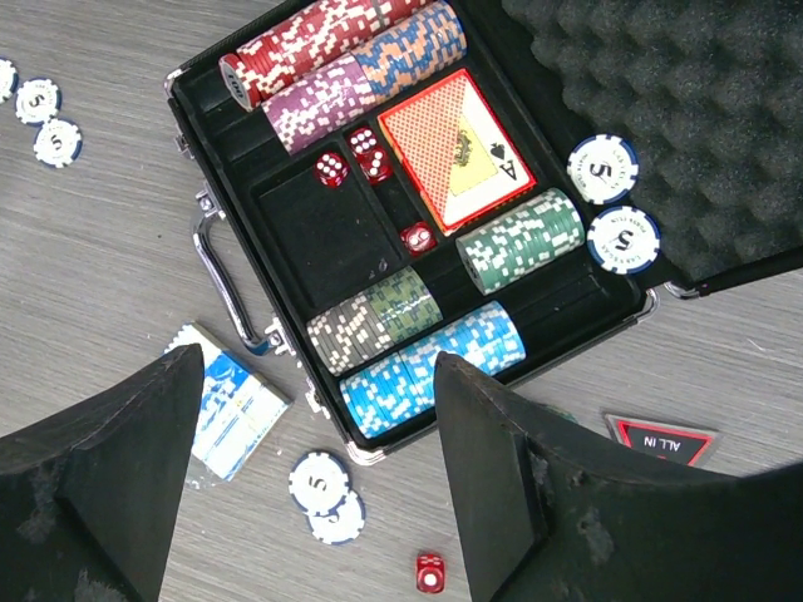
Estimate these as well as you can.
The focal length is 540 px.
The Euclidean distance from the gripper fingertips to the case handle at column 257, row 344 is 9.0 inches.
